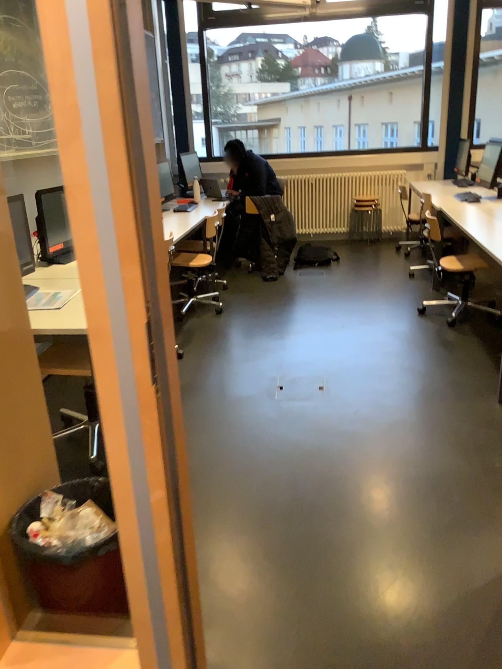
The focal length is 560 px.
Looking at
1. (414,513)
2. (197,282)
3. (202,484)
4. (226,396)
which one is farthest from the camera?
(197,282)

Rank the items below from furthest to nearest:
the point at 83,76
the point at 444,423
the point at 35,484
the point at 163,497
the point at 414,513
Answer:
1. the point at 444,423
2. the point at 414,513
3. the point at 35,484
4. the point at 163,497
5. the point at 83,76

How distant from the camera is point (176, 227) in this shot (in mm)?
4377

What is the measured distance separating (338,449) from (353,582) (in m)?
0.82

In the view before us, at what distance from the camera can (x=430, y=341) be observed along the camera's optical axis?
3.86 meters

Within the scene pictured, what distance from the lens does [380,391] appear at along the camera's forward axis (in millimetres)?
3184

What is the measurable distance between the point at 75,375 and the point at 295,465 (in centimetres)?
104

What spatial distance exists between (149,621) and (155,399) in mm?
614

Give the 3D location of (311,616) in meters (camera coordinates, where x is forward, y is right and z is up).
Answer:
(1.76, 0.19, -0.88)

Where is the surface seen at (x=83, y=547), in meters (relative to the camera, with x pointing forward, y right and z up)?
(1.65, -0.49, -0.62)

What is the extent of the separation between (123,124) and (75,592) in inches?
53.6

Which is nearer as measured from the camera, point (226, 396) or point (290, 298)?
point (226, 396)

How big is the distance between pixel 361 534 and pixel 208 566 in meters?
0.58

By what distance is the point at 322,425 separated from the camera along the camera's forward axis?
9.38 ft

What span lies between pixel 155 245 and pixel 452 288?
3.59 meters

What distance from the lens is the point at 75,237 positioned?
3.56ft

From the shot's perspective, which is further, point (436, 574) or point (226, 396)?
point (226, 396)

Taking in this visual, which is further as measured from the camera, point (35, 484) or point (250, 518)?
point (250, 518)

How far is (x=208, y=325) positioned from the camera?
14.3 feet

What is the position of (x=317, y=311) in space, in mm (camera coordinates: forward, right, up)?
(4523, 528, 180)

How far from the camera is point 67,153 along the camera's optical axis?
3.53ft

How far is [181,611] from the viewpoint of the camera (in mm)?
1457

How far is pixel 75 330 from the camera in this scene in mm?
2441
